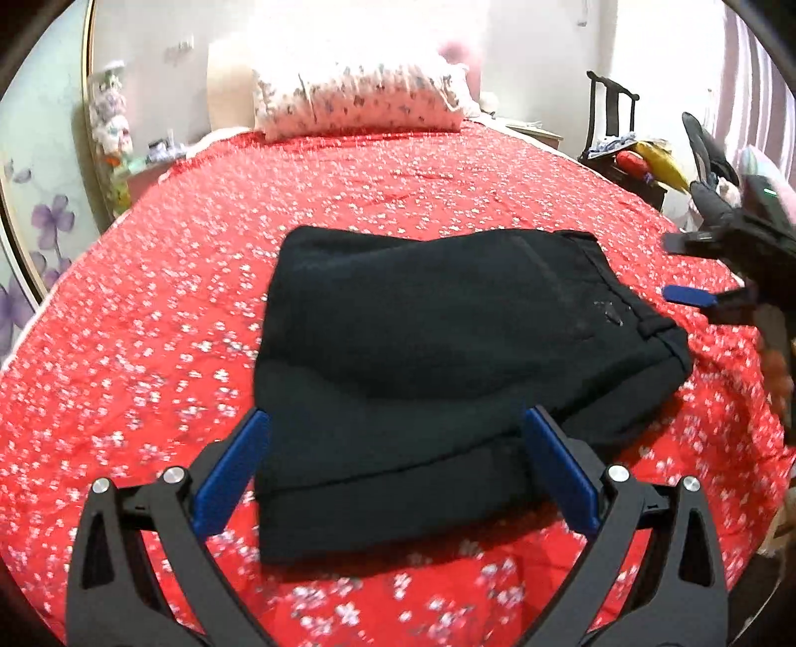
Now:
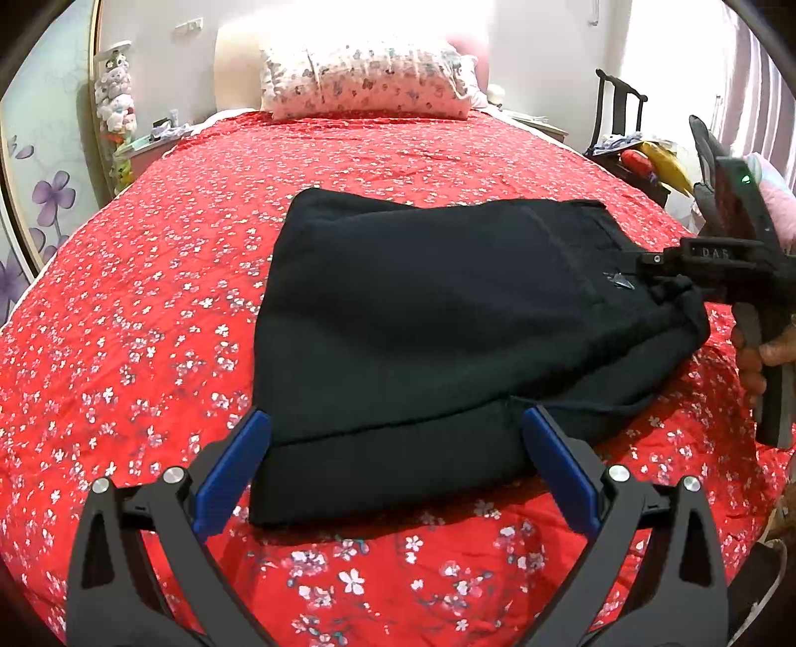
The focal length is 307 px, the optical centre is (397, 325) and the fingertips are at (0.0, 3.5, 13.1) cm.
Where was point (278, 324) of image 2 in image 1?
[274, 371]
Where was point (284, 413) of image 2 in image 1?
[282, 461]
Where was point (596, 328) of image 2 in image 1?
[586, 365]
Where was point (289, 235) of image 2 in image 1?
[280, 281]
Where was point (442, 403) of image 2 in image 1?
[432, 449]
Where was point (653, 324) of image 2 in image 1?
[642, 358]
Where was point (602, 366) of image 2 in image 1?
[592, 403]
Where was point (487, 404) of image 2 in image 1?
[476, 448]
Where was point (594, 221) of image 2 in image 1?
[584, 255]
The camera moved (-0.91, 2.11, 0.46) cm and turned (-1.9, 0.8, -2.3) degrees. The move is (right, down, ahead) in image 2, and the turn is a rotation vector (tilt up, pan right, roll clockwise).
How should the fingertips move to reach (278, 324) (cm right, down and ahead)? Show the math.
Match in image 1: (274, 371)
Lens distortion: too large to triangulate
Depth by eye ≈ 15.7 cm
Right of the camera ≈ -6.4 cm
Down from the camera ≈ 0.0 cm
From the fingertips = (right, down, depth) − fingertips = (-6.4, 0.0, 15.7) − (0.0, 3.5, 13.1) = (-6.4, -3.5, 2.6) cm
Would the fingertips close on that exact spot? no
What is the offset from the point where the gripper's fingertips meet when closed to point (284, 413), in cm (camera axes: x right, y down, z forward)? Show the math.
Match in image 1: (282, 461)
Lens distortion: too large to triangulate
Depth by eye ≈ 11.6 cm
Right of the camera ≈ -4.6 cm
Down from the camera ≈ 3.6 cm
From the fingertips = (right, down, depth) − fingertips = (-4.6, 3.6, 11.6) − (0.0, 3.5, 13.1) = (-4.6, 0.1, -1.5) cm
Would the fingertips close on that exact spot? maybe
